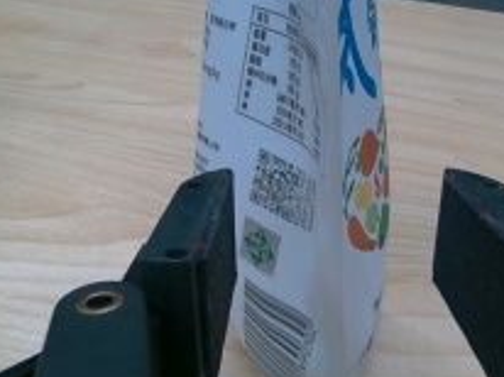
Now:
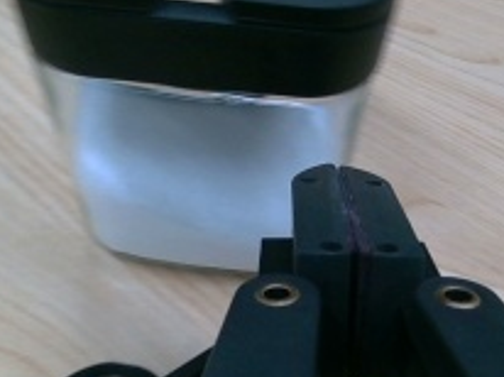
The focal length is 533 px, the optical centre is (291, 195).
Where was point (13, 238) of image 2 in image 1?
out of view
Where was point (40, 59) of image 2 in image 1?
out of view
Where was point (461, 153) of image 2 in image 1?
[26, 147]
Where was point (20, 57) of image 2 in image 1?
out of view
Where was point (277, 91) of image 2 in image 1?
out of view
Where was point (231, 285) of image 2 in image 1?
out of view
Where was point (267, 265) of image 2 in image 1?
on the gripper
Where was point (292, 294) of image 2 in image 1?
on the gripper
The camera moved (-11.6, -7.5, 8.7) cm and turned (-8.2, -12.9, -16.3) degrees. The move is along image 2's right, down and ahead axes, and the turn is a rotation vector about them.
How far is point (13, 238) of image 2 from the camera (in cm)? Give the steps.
Match in image 1: out of view, so can't triangulate
Depth ~ 15.1 cm
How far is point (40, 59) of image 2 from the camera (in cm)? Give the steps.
Match in image 1: out of view, so can't triangulate
Depth ~ 9.8 cm
